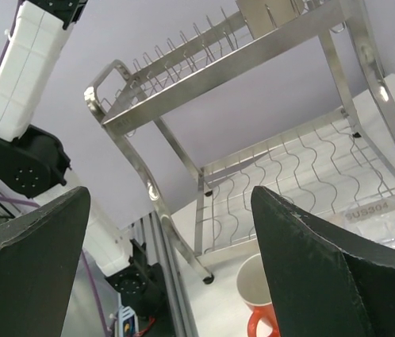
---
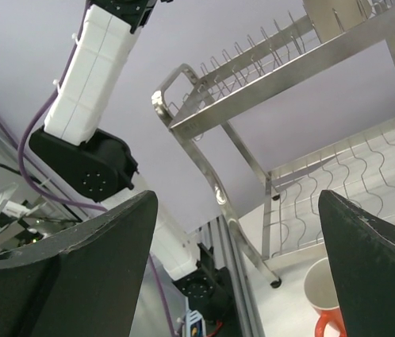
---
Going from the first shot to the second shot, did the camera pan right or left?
Left

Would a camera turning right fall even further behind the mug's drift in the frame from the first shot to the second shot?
No

